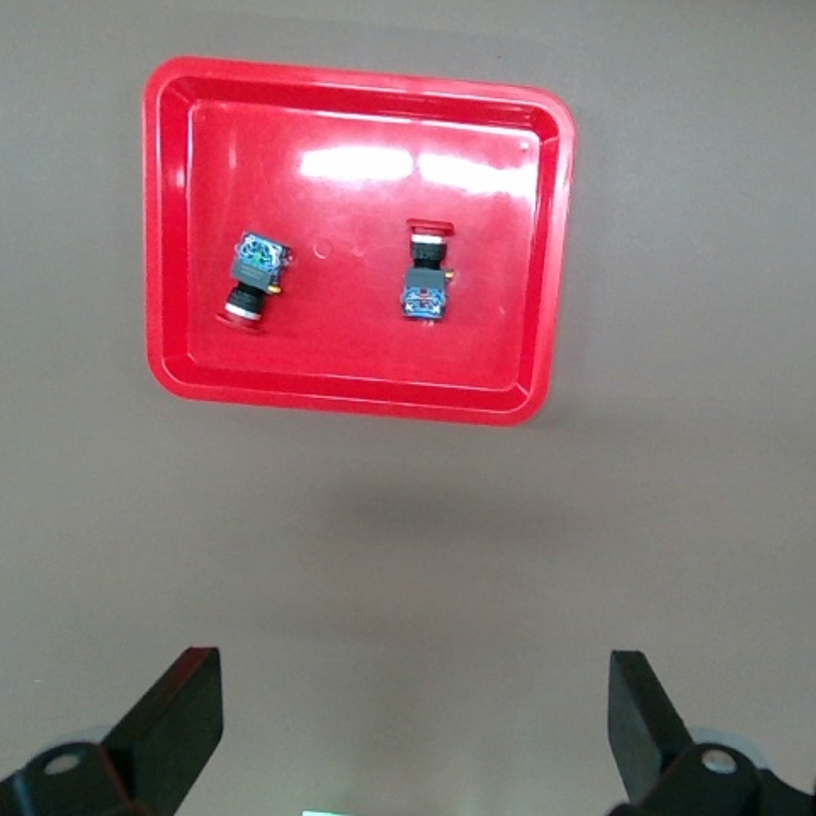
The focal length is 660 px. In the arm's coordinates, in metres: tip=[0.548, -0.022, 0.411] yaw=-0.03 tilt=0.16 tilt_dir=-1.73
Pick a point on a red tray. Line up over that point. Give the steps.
Red tray: pixel (352, 366)
Spot straight below the gripper: (456, 369)
Offset right in the image ≈ -0.089 m
Offset up in the image ≈ 0.004 m
Image right, in the arm's axes = (cos(yaw), sin(yaw)) = (cos(-0.03), sin(-0.03)) = (1.000, -0.030)
Image up, in the arm's axes = (-sin(yaw), cos(yaw)) = (0.030, 1.000)
Move = offset right · image right + offset up · image up = -0.089 · (1.000, -0.030) + 0.004 · (0.030, 1.000) = (-0.089, 0.007) m
New position = tip + move = (0.548, -0.022) + (-0.089, 0.007) = (0.459, -0.015) m
Distance to move = √((-0.089)² + 0.007²) = 0.089 m
Already lined up (within 0.02 m)? 0.089 ≥ 0.02, so no
